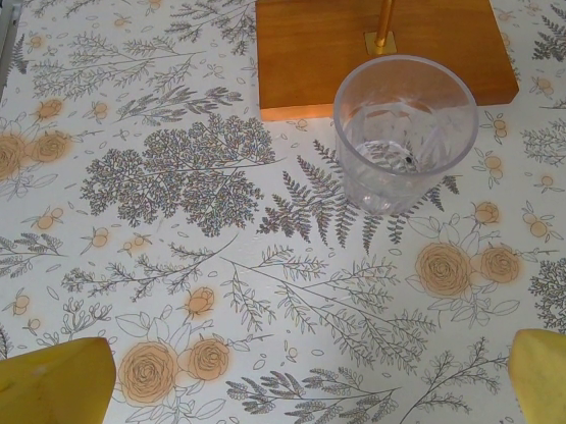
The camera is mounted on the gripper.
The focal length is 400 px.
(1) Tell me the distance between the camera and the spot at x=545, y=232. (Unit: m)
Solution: 0.284
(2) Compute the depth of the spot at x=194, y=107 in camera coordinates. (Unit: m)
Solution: 0.343
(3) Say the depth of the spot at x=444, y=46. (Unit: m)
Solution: 0.327
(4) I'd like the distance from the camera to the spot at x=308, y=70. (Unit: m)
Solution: 0.326
